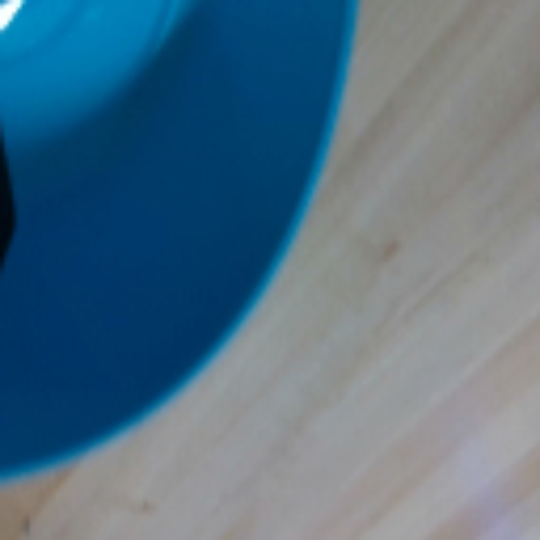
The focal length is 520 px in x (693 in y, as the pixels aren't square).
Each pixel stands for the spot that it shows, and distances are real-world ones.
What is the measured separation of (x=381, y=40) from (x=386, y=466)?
0.455 feet

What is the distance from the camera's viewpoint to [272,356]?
0.17m

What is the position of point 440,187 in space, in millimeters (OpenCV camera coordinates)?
(50, -18, 154)

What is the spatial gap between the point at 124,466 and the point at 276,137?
0.13 m

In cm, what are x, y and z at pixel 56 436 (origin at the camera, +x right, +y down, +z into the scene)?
(-3.5, 2.1, 8.7)

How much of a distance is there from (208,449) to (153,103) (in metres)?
0.11

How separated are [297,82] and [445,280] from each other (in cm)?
10.7

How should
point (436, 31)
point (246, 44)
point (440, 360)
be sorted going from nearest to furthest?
point (246, 44), point (436, 31), point (440, 360)

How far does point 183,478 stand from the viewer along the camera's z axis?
191mm

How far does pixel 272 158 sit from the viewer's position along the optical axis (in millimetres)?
86

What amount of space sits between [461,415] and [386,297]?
0.07 m

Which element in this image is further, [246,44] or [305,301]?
[305,301]

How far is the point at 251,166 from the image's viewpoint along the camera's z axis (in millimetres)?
89

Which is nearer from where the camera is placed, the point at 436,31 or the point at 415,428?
the point at 436,31

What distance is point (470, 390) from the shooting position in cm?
20.4

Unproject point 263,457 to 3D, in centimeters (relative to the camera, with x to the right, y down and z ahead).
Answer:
(-0.3, 5.4, 19.7)

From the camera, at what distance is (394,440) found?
211mm

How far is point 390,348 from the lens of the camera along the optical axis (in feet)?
0.60

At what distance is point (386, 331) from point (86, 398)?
114 millimetres

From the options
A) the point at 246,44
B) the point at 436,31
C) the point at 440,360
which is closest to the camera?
the point at 246,44

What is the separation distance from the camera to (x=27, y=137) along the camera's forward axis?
0.11 m

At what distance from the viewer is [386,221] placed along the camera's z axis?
155 millimetres
